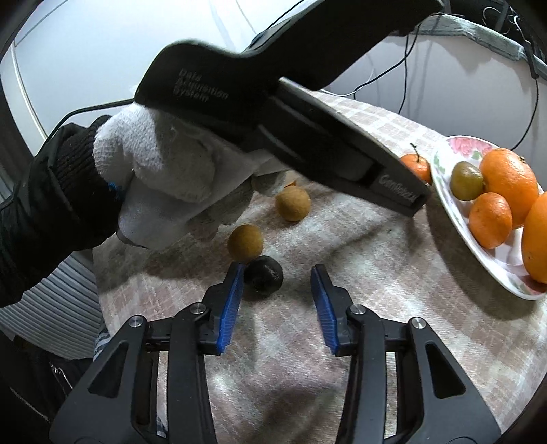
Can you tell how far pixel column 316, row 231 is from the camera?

Roughly 6.1 inches.

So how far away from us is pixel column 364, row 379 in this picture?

Roughly 1.6 inches.

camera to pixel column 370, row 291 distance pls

Roughly 4.6 inches.

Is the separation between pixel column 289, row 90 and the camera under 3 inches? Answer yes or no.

Yes.

